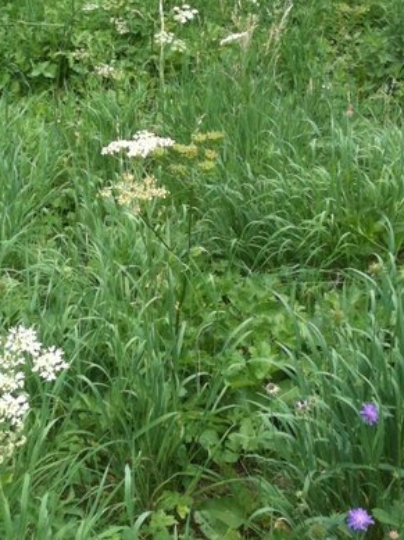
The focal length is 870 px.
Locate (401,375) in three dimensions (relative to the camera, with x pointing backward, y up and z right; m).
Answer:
(-2.18, -0.25, 0.49)

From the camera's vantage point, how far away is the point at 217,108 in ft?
11.9

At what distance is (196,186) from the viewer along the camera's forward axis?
3.32 m

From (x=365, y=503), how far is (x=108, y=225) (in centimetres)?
143

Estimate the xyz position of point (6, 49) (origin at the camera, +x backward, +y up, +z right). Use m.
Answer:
(-4.66, 1.20, -1.07)

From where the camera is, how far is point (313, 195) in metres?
3.29

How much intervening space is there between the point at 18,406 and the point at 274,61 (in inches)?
88.5

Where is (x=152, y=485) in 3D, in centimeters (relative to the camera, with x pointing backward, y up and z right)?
(-241, -57, -14)

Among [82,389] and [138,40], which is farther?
[138,40]

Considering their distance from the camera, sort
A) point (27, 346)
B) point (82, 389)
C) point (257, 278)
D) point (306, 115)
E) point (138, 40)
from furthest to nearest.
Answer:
point (138, 40)
point (306, 115)
point (257, 278)
point (82, 389)
point (27, 346)

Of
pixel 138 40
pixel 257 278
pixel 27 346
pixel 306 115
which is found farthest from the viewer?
pixel 138 40

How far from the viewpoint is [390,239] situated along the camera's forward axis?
9.82 ft

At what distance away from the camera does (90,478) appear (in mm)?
2329

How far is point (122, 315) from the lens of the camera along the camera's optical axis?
256 cm

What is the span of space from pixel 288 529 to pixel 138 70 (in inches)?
114

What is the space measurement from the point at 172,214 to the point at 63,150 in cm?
82

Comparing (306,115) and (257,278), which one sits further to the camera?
(306,115)

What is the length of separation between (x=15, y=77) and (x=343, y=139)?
6.56 feet

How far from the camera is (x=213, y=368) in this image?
8.63 feet

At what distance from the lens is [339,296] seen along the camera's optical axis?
9.31ft

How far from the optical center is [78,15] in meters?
4.87

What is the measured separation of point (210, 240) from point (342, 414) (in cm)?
112

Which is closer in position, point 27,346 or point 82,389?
point 27,346
